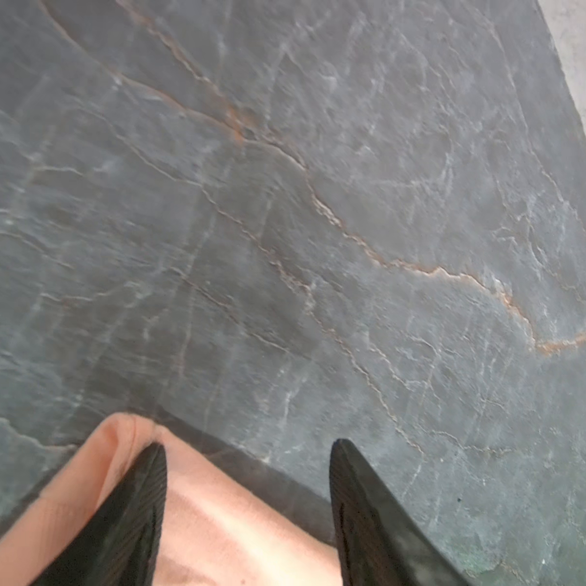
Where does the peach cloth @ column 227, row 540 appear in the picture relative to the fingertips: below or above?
The peach cloth @ column 227, row 540 appears below the fingertips in the picture.
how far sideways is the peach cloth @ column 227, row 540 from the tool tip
For the peach cloth: 0.006 metres left.
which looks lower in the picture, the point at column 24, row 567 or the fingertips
In the picture, the point at column 24, row 567 appears lower than the fingertips.
